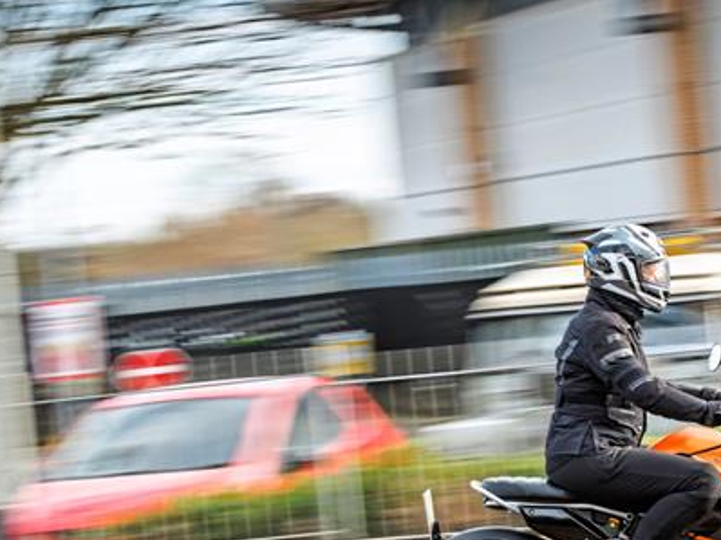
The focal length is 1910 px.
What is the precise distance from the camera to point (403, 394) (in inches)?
507

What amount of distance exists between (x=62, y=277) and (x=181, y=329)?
228 centimetres

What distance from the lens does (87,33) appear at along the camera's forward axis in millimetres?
12507

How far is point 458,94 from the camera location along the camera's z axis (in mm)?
39585

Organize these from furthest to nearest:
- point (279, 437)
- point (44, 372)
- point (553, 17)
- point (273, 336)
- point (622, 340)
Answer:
point (553, 17) > point (273, 336) > point (44, 372) > point (279, 437) > point (622, 340)

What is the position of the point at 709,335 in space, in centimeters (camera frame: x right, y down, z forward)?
(260, 49, 1424)

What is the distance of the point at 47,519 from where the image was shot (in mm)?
12638

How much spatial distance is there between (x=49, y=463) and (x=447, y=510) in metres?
2.70

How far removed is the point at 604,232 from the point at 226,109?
18.2 feet

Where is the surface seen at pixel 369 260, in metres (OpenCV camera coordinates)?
(0.13, -0.13, 26.83)

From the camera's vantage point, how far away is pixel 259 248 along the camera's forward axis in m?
73.2

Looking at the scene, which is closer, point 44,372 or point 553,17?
point 44,372

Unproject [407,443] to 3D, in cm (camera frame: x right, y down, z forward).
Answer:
(31, 116, 1275)

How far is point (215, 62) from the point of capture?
499 inches

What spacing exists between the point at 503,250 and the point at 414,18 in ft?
42.5

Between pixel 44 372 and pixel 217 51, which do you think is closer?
pixel 217 51

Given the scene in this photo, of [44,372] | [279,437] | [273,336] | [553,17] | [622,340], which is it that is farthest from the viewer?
[553,17]

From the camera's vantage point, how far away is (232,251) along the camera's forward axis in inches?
2919

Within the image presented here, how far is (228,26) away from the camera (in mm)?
12641

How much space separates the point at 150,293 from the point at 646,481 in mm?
24395

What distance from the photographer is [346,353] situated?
12.8m

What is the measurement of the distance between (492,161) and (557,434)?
31754 millimetres

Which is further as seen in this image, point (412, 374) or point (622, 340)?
point (412, 374)
